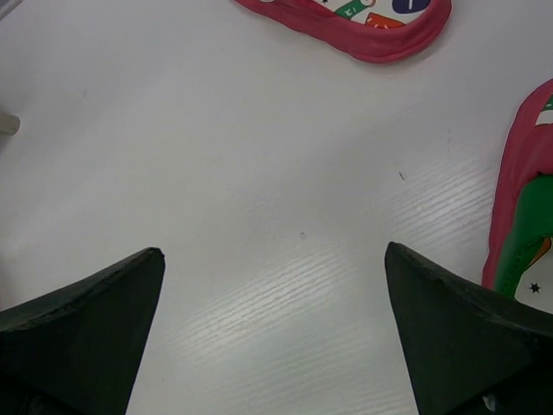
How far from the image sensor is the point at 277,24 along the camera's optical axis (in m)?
0.355

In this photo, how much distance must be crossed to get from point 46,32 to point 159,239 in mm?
327

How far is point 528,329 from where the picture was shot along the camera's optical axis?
6.5 centimetres

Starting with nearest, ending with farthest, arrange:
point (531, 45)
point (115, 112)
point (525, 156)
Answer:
1. point (525, 156)
2. point (531, 45)
3. point (115, 112)

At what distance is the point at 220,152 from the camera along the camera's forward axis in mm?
358

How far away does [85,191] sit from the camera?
41.7 cm

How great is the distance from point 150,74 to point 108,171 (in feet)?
0.364

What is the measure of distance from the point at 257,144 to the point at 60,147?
0.250m

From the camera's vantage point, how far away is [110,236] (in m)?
0.394

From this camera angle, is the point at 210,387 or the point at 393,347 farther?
the point at 210,387

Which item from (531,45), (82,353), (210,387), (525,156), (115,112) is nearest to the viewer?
(82,353)

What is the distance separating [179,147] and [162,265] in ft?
0.811

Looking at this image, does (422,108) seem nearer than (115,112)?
Yes

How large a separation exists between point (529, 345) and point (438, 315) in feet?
0.121

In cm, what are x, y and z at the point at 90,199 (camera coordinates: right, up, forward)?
(-19.7, 0.9, 41.2)

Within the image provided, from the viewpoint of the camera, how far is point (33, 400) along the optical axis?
7.5cm

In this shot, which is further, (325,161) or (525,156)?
(325,161)

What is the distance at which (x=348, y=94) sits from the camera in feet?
1.042

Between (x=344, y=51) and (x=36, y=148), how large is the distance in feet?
1.217

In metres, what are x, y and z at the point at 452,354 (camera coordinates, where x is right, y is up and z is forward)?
(0.041, -0.034, 0.088)

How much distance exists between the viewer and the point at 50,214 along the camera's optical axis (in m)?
0.432

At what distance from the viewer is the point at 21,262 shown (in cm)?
43.9

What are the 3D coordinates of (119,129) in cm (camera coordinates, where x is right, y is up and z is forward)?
(-16.6, 8.2, 41.2)
